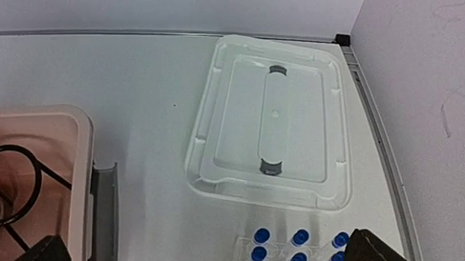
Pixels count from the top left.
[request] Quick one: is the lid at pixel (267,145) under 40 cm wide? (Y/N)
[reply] Y
